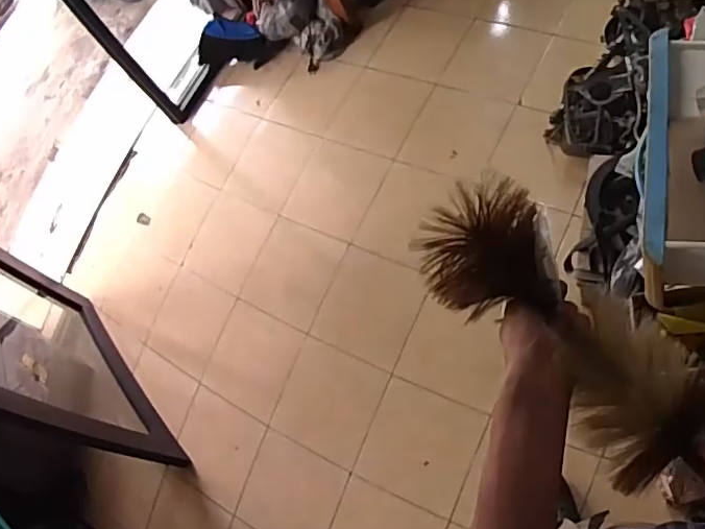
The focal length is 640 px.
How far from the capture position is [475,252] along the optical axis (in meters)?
0.60

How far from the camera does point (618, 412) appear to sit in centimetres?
48.0

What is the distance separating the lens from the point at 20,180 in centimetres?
397.6

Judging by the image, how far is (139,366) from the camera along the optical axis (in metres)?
2.32

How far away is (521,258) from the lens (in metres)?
0.56

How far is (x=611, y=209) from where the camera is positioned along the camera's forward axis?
151.0 cm

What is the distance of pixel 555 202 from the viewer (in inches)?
71.19

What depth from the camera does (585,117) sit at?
1.76 metres
